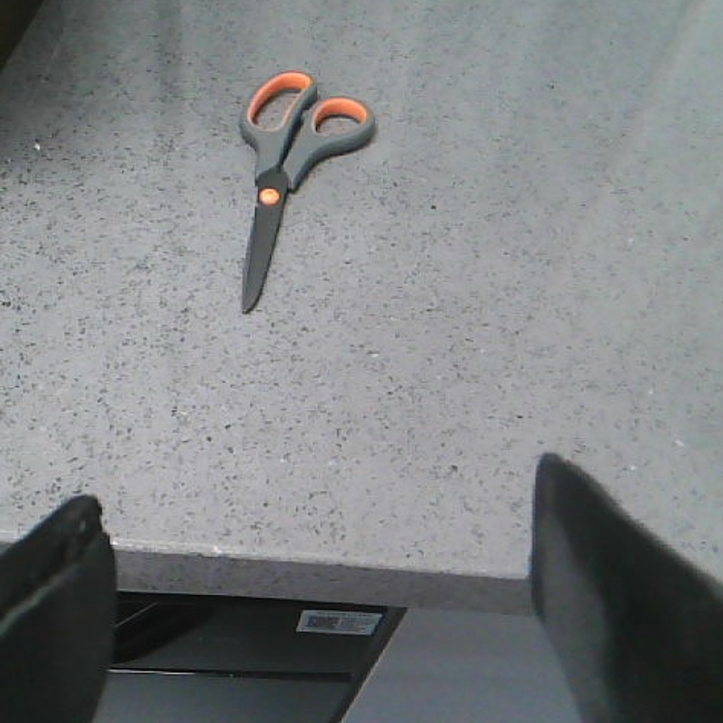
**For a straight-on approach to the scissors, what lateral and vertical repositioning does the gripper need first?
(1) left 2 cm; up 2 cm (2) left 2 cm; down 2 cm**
1

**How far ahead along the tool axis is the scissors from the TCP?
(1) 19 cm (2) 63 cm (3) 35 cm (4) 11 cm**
3

